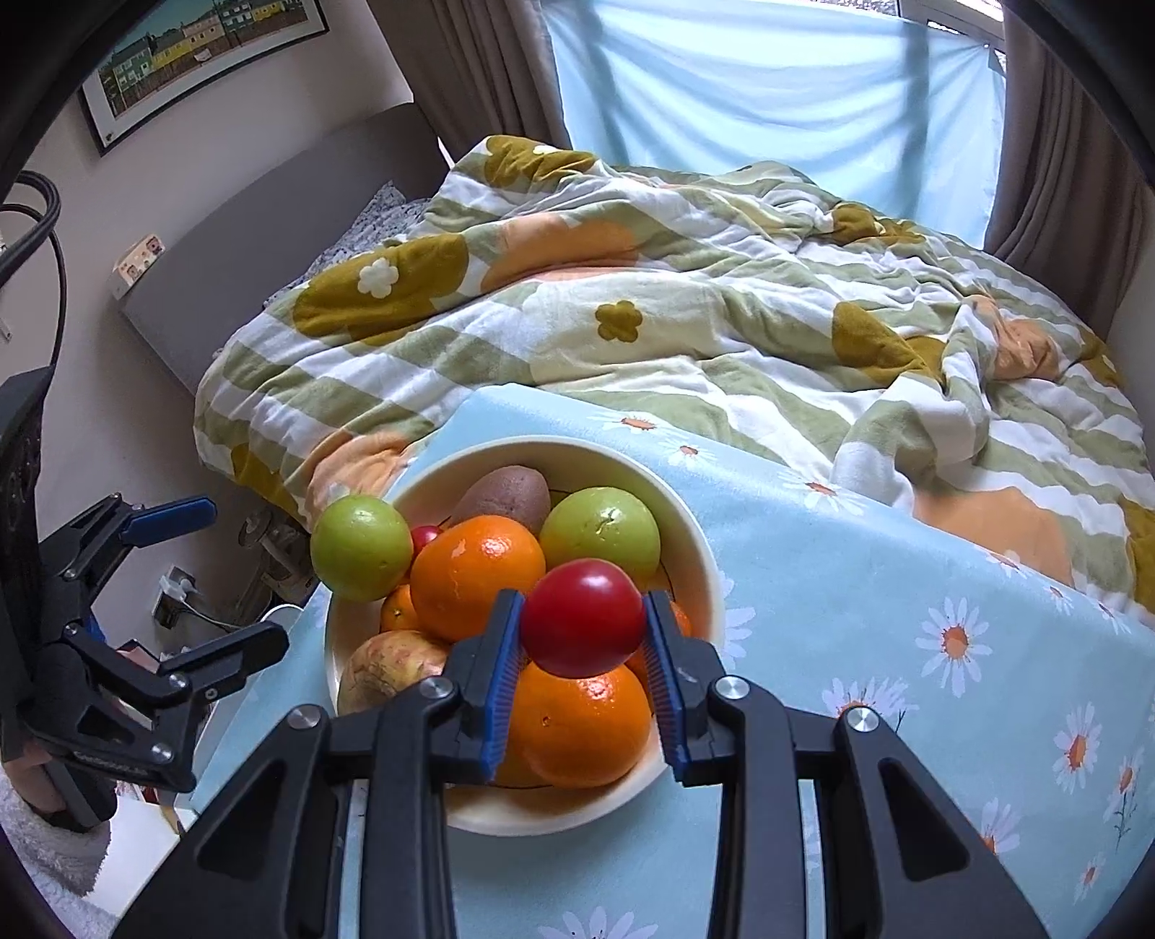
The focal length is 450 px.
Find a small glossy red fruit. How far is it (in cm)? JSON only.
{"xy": [583, 616], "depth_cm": 10.6}
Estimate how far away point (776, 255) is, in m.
0.618
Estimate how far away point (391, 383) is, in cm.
62.7
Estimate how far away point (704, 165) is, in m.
1.061
